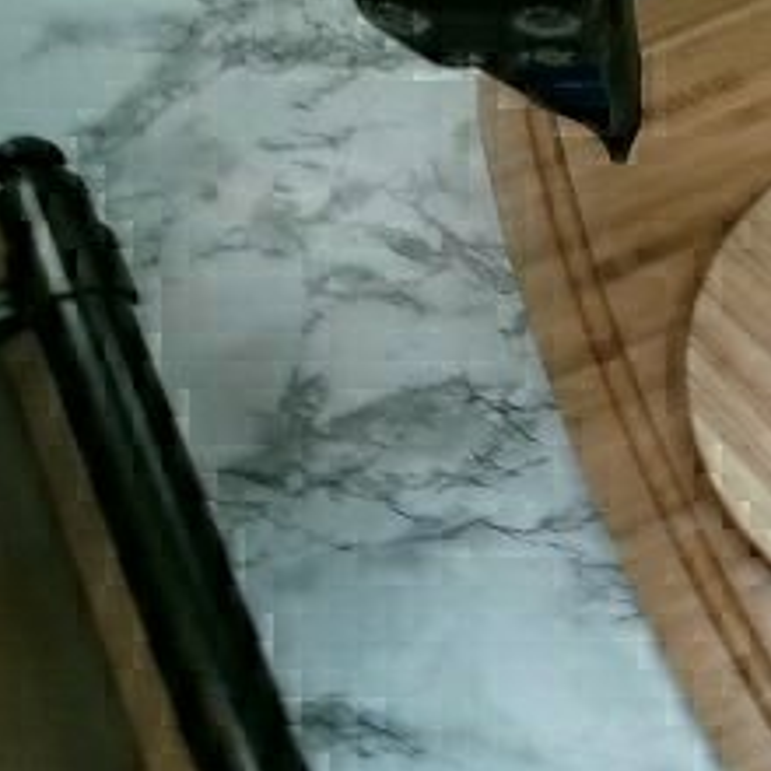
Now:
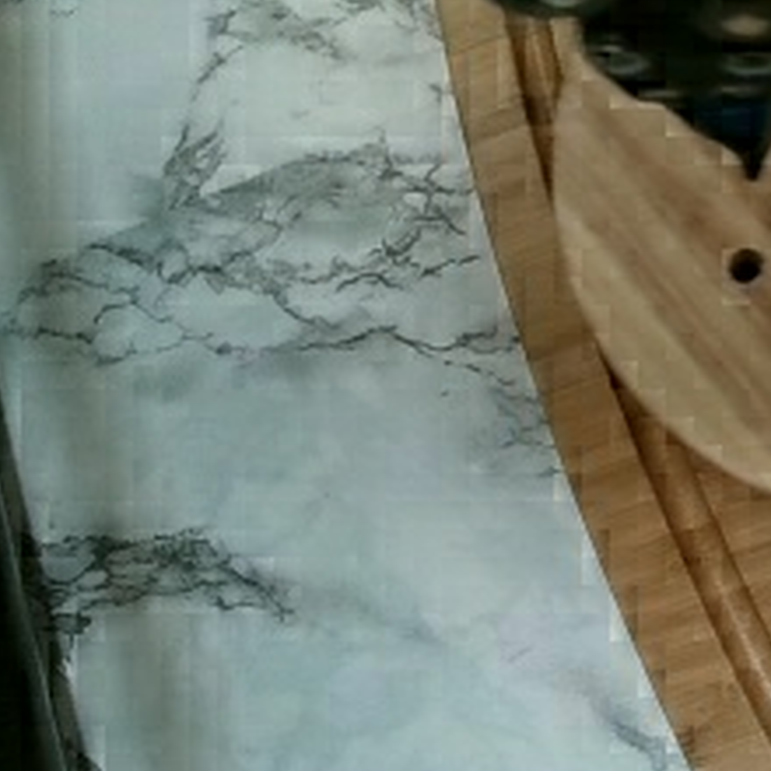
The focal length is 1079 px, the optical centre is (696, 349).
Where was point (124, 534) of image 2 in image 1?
hidden
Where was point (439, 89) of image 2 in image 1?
[506, 331]
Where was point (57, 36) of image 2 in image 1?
[169, 299]
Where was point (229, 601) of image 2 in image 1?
[369, 749]
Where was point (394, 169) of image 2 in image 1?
[475, 395]
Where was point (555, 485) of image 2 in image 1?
[632, 630]
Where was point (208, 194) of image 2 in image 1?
[321, 424]
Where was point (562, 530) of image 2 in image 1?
[636, 665]
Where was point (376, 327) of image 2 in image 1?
[473, 519]
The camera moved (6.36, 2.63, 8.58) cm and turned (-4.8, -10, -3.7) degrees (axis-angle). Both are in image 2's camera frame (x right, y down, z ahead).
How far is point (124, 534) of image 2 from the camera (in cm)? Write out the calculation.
In image 1: hidden, so can't triangulate
Estimated depth ≈ 25.7 cm
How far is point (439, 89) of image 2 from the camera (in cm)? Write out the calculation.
In image 1: (506, 331)
Lens distortion: small
With the camera's turn undone = (506, 331) rotated by (4.8, 10, 3.7) degrees = (700, 235)
Shift in x = 700 − 439 = 261 px
Pixels from centre = 700 − 696 = 4 px
Depth = (focal length × move right − pixels from centre × move ahead) ÷ shift = (1079 × 6.36 − 4 × 8.58) ÷ 261 = (6862.44 − 34.32) ÷ 261 = 6828.12 ÷ 261 = 26.2 cm
